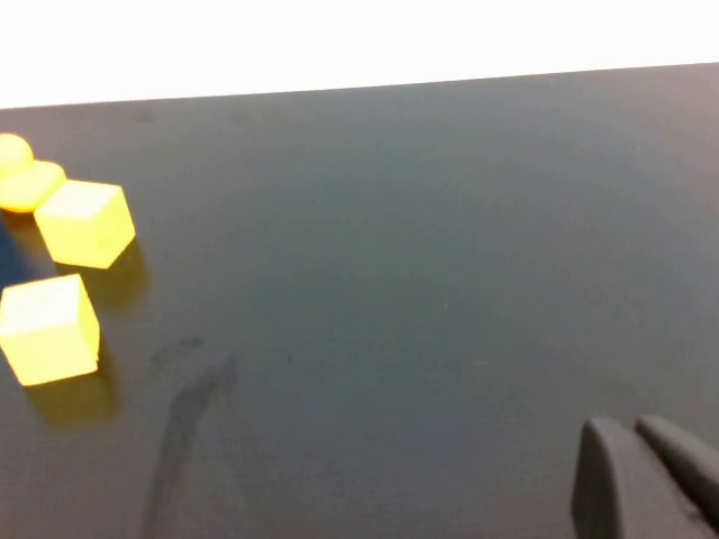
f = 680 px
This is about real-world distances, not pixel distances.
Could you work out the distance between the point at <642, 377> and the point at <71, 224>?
approximately 30.4 centimeters
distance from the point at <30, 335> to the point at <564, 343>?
approximately 25.0 centimeters
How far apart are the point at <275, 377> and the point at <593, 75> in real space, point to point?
approximately 39.7 centimeters
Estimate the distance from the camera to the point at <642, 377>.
approximately 31.7 centimeters
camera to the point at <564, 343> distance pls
approximately 33.5 centimeters
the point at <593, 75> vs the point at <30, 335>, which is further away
the point at <593, 75>
